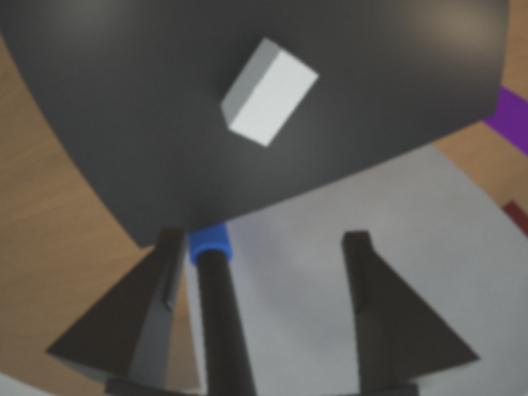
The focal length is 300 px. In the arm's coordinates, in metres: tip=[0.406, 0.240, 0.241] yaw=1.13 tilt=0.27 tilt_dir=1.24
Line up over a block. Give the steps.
Block: pixel (266, 92)
Going straight down, the gripper lands at: (202, 45)
Gap right in the image ≈ 0.066 m
Gap up in the image ≈ -0.046 m
Image right, in the arm's axes = (cos(yaw), sin(yaw)) = (cos(1.13), sin(1.13)) = (0.427, 0.904)
Image up, in the arm's axes = (-sin(yaw), cos(yaw)) = (-0.904, 0.427)
Move = gap right × image right + gap up × image up = 0.066 × (0.427, 0.904) + (-0.046) × (-0.904, 0.427) = (0.070, 0.040) m
Target = tip + move = (0.406, 0.240) + (0.070, 0.040) = (0.476, 0.280) m
Length of the move = √(0.070² + 0.040²) = 0.081 m
Lined up to begin with (within 0.02 m)? 0.081 ≥ 0.02, so no
